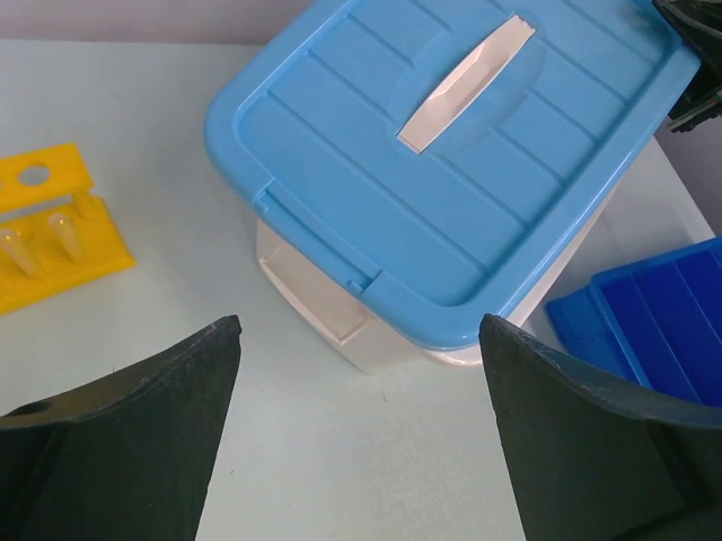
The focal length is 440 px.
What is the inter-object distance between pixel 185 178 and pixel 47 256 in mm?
147

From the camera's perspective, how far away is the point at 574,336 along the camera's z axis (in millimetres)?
505

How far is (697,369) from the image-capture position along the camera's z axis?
21.51 inches

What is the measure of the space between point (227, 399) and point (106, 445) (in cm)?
6.4

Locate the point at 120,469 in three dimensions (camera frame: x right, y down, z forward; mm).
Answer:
(-43, 34, 77)

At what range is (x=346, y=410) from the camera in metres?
0.42

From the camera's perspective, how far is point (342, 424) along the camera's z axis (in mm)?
412

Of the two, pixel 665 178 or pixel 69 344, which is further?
pixel 665 178

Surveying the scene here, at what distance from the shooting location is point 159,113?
48.5cm

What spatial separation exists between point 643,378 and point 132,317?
493 mm

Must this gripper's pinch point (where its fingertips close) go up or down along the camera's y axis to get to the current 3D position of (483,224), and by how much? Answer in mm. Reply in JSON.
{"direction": "up", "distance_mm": 48}

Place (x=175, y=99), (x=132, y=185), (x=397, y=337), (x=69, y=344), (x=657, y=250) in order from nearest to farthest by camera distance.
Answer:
1. (x=397, y=337)
2. (x=69, y=344)
3. (x=132, y=185)
4. (x=175, y=99)
5. (x=657, y=250)

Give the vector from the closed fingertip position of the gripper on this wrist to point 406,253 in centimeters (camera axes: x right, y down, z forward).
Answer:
(2.7, -3.0, 11.6)

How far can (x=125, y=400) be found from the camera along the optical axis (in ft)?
0.26

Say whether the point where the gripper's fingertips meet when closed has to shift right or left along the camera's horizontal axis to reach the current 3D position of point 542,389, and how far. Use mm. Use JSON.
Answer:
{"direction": "right", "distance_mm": 41}

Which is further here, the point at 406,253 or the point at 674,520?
the point at 406,253

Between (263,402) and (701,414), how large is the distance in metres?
0.37

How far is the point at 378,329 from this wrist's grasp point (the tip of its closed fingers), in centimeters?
17.6

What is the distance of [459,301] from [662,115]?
197mm

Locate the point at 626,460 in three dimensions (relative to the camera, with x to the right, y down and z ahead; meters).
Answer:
(0.040, 0.029, 0.067)

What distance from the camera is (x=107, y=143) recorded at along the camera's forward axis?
452mm

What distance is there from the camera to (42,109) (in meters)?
0.45

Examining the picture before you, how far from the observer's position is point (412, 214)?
272 millimetres

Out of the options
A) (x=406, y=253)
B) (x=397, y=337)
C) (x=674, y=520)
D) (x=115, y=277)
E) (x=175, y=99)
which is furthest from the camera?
(x=175, y=99)

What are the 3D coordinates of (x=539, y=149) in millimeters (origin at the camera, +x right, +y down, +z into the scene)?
(115, -82, 288)

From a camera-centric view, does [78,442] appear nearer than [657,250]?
Yes

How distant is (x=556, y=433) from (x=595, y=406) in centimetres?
1.9
